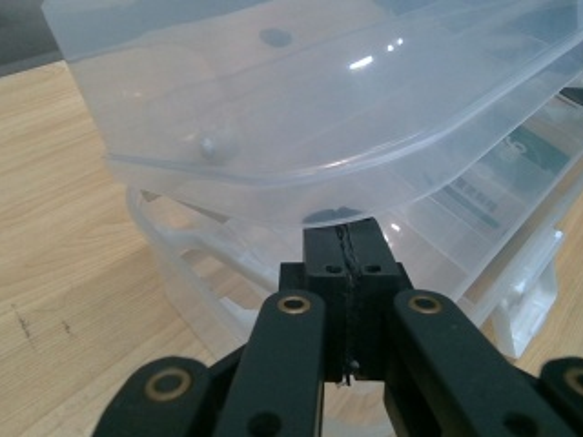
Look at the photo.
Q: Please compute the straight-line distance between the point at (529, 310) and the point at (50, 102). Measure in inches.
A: 18 in
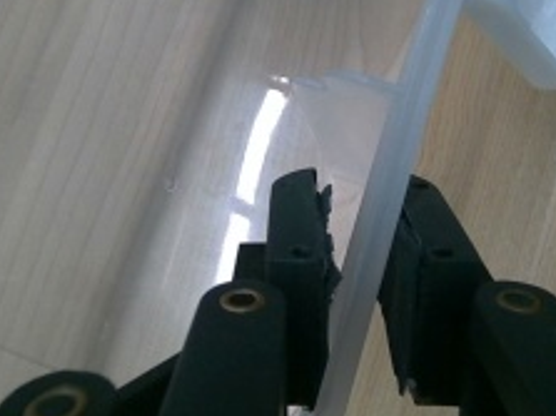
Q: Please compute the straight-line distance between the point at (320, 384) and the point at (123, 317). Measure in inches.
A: 5 in
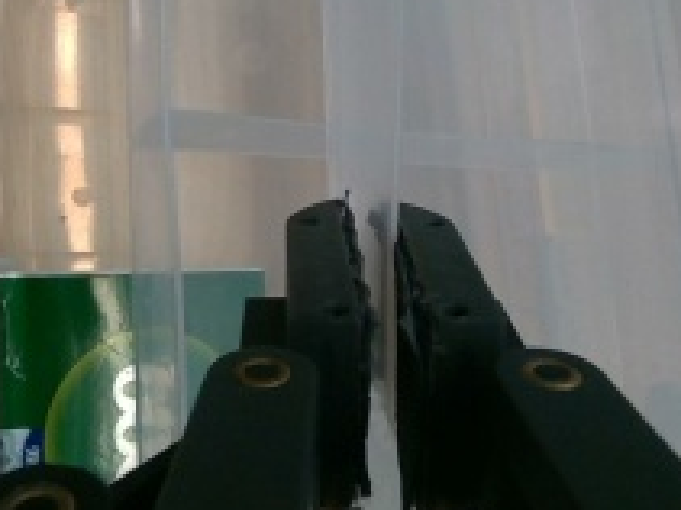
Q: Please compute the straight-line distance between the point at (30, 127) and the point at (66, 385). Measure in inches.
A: 5 in
